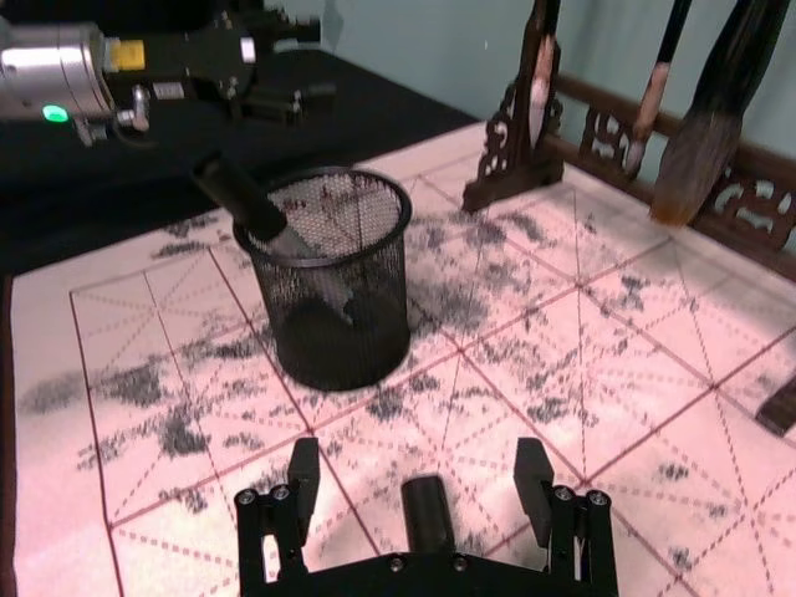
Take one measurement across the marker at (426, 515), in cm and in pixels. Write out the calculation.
Real size: about 1.9 cm
Endpoints: (405, 519), (448, 512)
Size in the image = sqrt((448 - 405)^2 + (519 - 512)^2) = 44 px
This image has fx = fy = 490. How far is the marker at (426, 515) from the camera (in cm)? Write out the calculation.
Depth = focal length * real size / size in the image = 490 * 1.9 / 44 = 21.2 cm
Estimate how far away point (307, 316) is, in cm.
24.5
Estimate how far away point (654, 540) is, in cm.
21.0
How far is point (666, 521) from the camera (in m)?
0.216
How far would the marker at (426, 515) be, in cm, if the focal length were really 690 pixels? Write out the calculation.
Depth = focal length * real size / size in the image = 690 * 1.9 / 44 = 29.8 cm
